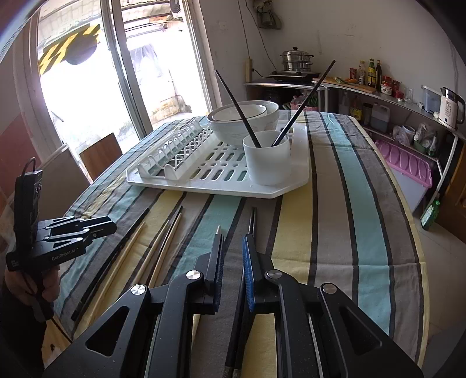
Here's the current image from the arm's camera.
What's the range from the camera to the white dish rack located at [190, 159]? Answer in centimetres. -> 35.1 centimetres or so.
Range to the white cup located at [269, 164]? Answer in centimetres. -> About 23.8 centimetres from the camera.
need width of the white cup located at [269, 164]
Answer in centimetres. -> Approximately 6.3 centimetres.
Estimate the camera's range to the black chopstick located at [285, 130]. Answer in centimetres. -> About 24.3 centimetres.
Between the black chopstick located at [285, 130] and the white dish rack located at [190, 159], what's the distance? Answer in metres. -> That's roughly 0.197 metres.
